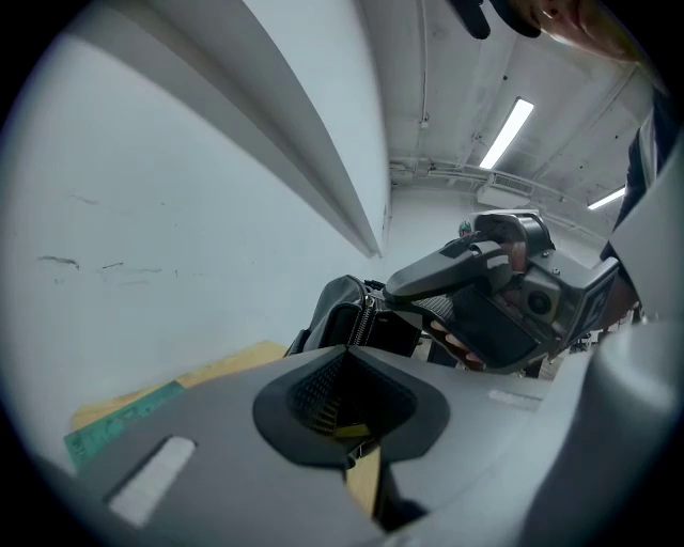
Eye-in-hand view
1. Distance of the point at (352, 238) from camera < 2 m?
Yes.
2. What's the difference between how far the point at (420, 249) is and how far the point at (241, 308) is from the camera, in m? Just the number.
2.34
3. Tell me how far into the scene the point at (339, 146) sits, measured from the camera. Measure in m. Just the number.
0.47
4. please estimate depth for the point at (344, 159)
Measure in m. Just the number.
0.53
